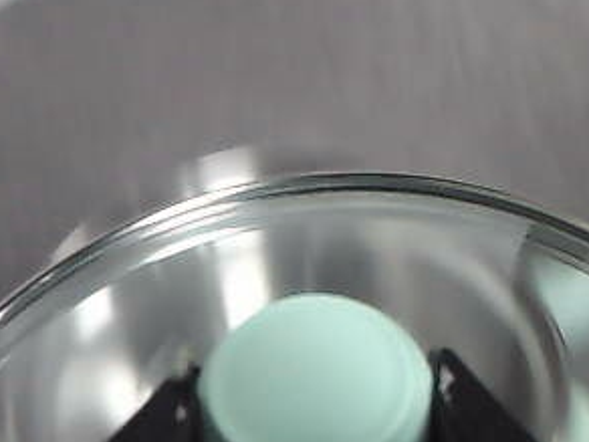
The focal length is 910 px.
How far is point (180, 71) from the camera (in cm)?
56.3
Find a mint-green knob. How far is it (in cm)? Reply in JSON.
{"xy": [315, 390], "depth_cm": 10.8}
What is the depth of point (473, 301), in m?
0.197
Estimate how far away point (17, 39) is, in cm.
58.9
